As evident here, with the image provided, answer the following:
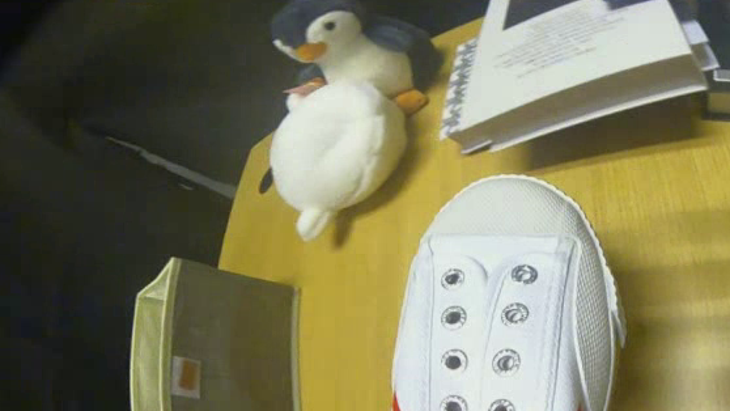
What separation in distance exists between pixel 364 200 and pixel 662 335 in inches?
14.79

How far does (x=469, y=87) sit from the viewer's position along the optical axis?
336 mm

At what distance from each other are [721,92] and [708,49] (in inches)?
1.61

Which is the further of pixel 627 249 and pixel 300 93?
pixel 300 93

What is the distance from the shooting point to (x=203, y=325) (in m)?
0.425

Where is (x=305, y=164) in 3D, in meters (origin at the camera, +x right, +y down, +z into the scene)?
(-0.065, -0.051, 0.455)

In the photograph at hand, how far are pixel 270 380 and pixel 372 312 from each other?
15.7 cm

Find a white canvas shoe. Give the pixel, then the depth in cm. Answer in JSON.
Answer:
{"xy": [499, 359], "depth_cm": 12.1}

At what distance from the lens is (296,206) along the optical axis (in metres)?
0.499

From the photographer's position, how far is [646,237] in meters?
0.255

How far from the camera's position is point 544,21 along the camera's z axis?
0.317m

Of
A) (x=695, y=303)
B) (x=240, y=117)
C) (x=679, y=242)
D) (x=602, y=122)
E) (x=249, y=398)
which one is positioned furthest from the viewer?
(x=240, y=117)

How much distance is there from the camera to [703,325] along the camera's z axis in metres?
0.196

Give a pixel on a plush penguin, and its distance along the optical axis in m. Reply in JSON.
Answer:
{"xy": [364, 58], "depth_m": 0.485}

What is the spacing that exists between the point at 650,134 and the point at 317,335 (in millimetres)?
416

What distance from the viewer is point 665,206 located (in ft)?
0.841

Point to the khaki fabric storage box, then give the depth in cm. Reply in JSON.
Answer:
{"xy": [220, 382], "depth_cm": 40.4}

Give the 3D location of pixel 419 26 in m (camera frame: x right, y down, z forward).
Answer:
(0.048, -0.326, 0.633)

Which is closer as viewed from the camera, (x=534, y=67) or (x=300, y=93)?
(x=534, y=67)

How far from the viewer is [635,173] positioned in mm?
288
